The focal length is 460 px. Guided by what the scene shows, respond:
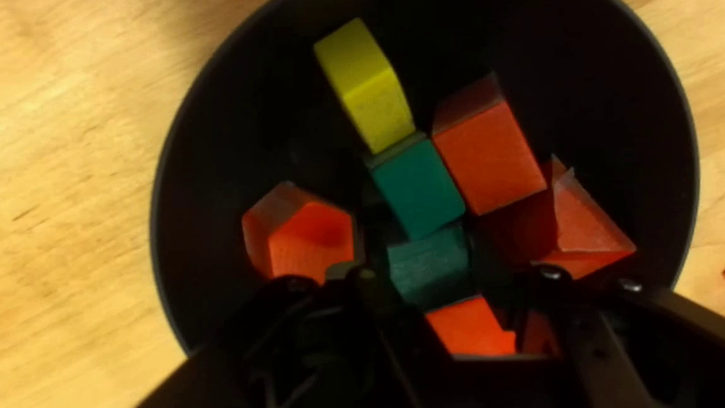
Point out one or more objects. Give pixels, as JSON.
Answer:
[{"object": "bowl", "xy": [234, 149]}]

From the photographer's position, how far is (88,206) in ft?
0.63

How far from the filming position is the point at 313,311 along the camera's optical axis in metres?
0.11

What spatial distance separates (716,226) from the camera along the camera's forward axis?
23.0 cm

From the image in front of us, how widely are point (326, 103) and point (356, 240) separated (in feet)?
0.19

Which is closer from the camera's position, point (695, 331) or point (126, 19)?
point (695, 331)

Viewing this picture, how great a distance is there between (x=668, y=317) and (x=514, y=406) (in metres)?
0.05

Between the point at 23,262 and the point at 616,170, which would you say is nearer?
the point at 616,170

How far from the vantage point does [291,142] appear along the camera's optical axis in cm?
18.3

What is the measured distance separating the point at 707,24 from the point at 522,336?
165 mm

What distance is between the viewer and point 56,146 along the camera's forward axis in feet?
0.60

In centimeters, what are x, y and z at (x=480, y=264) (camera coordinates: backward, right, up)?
(-17.1, 4.4, -2.3)

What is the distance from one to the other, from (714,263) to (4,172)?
1.087 ft

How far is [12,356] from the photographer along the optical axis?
211 mm

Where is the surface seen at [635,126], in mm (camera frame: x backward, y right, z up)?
(-157, 92, 26)

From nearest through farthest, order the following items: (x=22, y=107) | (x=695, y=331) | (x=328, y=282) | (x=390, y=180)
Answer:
1. (x=695, y=331)
2. (x=328, y=282)
3. (x=390, y=180)
4. (x=22, y=107)

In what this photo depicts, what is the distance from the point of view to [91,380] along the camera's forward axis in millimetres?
220

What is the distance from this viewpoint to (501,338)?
0.535 feet
